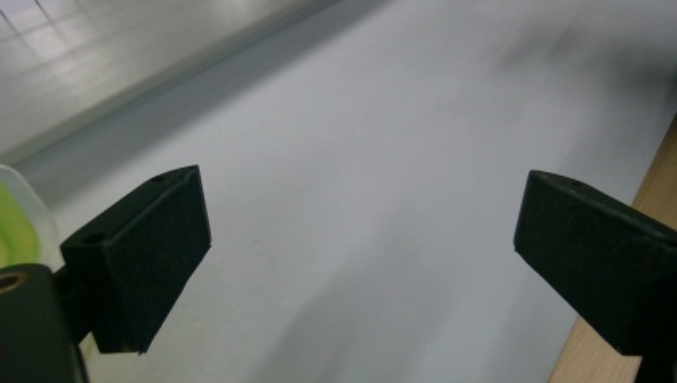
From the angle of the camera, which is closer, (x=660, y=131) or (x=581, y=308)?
(x=581, y=308)

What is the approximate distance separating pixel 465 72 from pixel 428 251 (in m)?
0.15

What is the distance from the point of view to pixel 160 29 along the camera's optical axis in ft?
0.85

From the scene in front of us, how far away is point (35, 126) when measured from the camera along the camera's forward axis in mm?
196

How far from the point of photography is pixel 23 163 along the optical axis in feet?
0.64

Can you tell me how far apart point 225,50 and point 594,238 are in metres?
0.26

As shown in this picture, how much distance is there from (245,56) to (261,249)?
166mm

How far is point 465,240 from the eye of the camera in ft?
0.57

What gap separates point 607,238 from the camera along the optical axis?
0.07 metres

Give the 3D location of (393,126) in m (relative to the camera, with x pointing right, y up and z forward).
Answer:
(0.035, 0.041, 0.221)

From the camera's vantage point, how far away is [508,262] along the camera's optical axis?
0.544 ft

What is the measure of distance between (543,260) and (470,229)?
9.4 cm

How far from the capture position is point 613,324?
67 millimetres

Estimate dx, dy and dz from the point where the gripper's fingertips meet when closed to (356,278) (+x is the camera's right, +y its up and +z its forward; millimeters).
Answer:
(-1, -38, 48)

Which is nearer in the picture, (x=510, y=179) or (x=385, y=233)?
(x=385, y=233)

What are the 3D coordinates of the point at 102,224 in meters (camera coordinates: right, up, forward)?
(-0.047, -0.006, 0.069)

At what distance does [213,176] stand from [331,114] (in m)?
0.08

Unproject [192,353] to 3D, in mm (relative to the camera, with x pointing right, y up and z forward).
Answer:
(-59, -65, 139)

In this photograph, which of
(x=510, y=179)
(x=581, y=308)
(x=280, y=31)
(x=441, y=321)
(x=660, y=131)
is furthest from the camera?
(x=280, y=31)

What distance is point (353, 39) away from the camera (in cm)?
28.0

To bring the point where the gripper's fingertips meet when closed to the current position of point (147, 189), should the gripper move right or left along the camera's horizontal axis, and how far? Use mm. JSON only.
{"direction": "left", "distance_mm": 56}

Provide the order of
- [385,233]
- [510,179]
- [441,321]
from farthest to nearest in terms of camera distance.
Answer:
[510,179], [385,233], [441,321]

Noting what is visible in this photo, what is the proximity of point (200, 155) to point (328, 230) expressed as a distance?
9.1 cm

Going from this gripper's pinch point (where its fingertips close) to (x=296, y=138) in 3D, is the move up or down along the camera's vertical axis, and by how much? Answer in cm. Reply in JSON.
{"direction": "up", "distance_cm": 3.5}

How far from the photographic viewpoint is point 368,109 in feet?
0.75

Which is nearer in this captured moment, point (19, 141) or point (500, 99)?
point (19, 141)

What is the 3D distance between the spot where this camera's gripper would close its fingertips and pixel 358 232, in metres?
0.07
